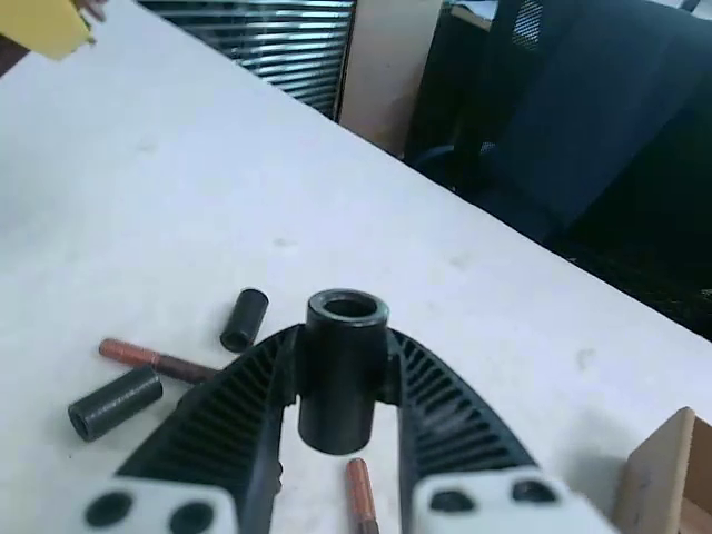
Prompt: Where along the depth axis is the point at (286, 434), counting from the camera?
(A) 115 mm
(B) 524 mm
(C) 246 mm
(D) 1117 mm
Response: C

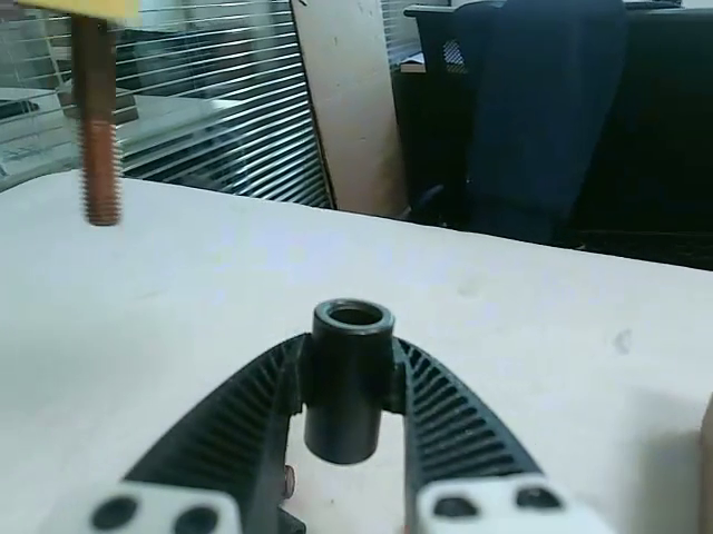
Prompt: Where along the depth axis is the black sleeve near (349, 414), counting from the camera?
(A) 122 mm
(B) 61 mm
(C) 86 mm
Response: A

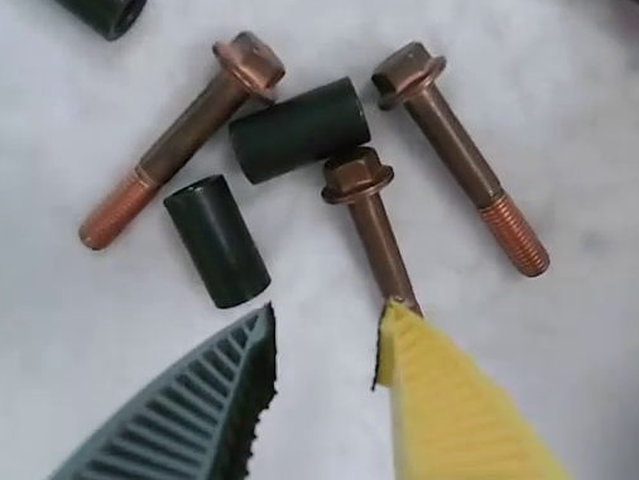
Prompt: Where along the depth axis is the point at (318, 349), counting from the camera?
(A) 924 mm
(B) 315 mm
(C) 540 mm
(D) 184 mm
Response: D

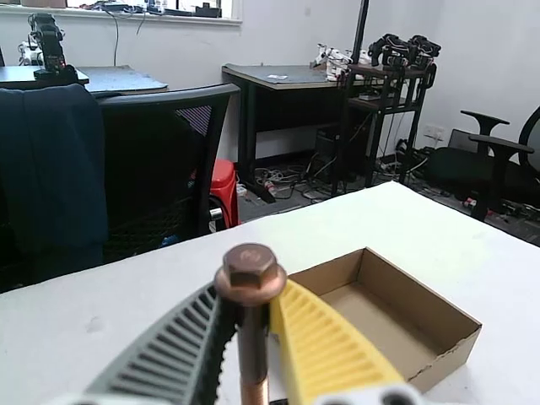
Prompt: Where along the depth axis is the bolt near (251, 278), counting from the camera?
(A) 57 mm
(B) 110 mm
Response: B

